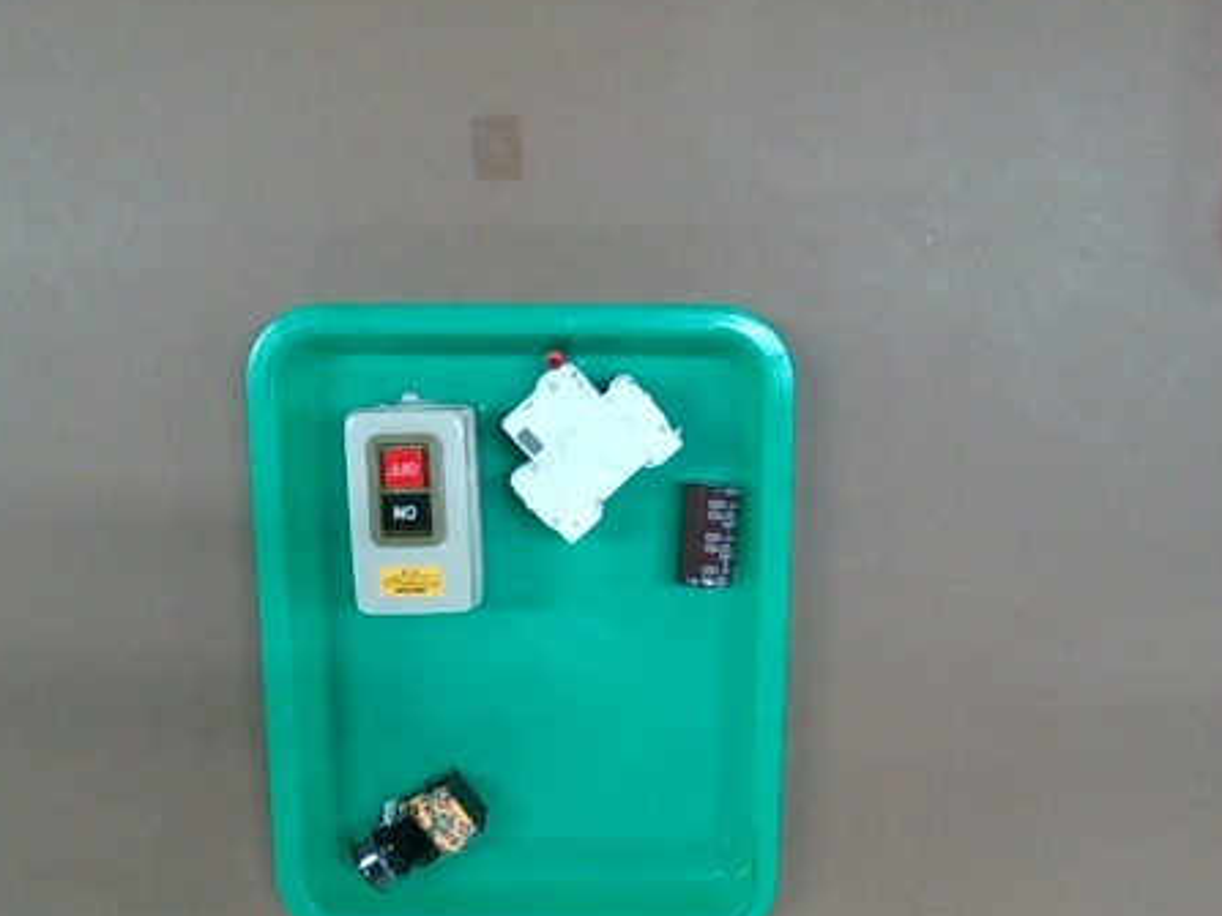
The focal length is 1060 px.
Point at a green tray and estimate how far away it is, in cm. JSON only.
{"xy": [608, 695], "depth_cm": 56.3}
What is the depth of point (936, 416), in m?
0.534
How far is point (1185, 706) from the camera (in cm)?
56.3
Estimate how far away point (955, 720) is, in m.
0.566
